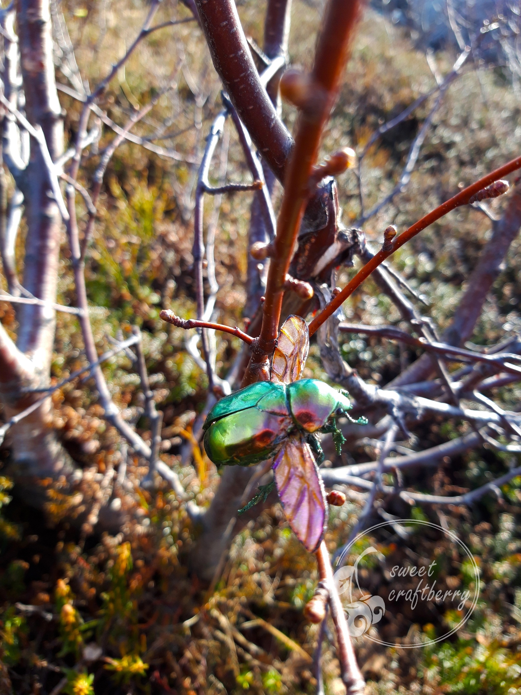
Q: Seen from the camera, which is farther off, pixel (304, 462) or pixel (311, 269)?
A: Pixel (311, 269)
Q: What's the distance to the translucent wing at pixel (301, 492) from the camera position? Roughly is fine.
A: ~82 millimetres
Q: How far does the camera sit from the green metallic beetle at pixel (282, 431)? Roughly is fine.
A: ~85 millimetres
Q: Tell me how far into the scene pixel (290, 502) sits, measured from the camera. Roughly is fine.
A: ~82 millimetres
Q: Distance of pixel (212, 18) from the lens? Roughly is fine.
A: ~94 millimetres
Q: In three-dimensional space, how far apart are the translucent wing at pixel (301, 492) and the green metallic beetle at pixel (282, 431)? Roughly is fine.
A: ~11 millimetres
